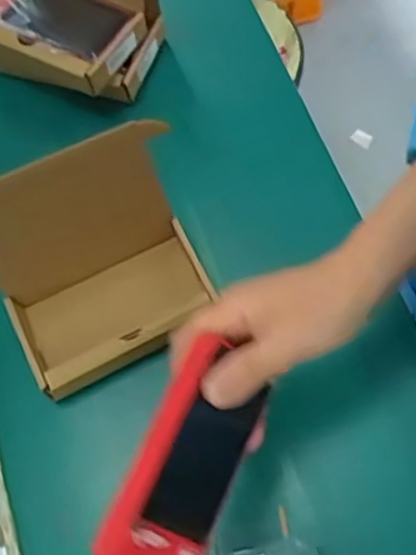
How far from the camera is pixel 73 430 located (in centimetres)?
52.1

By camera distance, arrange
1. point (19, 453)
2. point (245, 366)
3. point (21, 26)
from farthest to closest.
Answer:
1. point (21, 26)
2. point (19, 453)
3. point (245, 366)

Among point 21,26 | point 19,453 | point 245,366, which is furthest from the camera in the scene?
point 21,26

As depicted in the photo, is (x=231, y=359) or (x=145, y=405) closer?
(x=231, y=359)

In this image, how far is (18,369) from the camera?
1.742 ft

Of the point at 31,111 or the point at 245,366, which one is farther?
the point at 31,111

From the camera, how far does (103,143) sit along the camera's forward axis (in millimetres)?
459

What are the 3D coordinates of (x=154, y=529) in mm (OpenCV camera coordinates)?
(-24, 120, 353)

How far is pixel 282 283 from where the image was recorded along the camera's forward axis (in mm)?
389

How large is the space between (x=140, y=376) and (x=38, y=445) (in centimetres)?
8.1

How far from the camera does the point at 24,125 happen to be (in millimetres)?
640

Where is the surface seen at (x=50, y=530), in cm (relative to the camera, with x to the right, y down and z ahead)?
(-10.1, 16.6, 49.6)

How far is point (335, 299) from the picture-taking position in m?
0.383

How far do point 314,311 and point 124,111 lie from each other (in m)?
0.324

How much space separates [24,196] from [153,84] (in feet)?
0.745

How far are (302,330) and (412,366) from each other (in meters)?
0.162

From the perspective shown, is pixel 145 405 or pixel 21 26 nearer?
pixel 145 405

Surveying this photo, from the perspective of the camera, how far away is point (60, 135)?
2.091 ft

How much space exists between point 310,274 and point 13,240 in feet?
0.673

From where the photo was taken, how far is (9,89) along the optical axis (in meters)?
0.659

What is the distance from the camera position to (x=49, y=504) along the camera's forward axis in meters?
0.504

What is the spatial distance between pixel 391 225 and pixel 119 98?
1.050 feet

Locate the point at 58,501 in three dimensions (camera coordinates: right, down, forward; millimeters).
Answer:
(-98, 150, 504)
